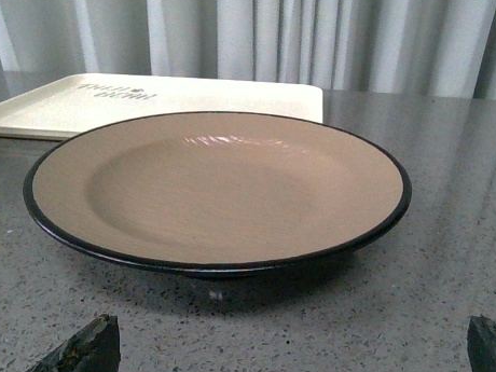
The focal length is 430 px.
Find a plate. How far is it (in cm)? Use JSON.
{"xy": [218, 183], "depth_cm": 30.5}
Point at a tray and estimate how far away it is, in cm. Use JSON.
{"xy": [67, 109], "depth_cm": 54.0}
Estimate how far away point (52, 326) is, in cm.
20.7
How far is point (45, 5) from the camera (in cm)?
72.3
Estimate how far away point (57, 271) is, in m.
0.25
